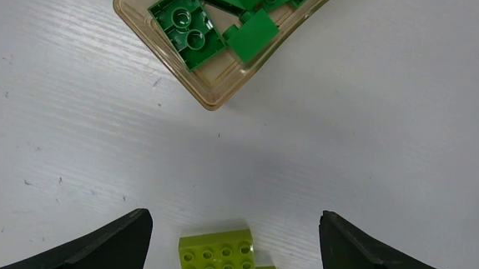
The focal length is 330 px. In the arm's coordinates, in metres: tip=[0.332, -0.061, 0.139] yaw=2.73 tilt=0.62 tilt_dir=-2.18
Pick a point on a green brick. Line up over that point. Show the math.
Green brick: pixel (214, 254)
Spot straight below the gripper: (215, 160)
Gap right in the image ≈ -0.004 m
Gap up in the image ≈ -0.077 m
Image right, in the arm's axes = (cos(yaw), sin(yaw)) = (cos(2.73), sin(2.73)) = (-0.916, 0.400)
Image up, in the arm's axes = (-sin(yaw), cos(yaw)) = (-0.400, -0.916)
Move = gap right * image right + gap up * image up = -0.004 * (-0.916, 0.400) + (-0.077) * (-0.400, -0.916) = (0.034, 0.069) m
Target = tip + move = (0.332, -0.061) + (0.034, 0.069) = (0.366, 0.008) m
Distance to move = sqrt(0.034^2 + 0.069^2) = 0.077 m
Lined up already (within 0.02 m)? 0.077 >= 0.02, so no
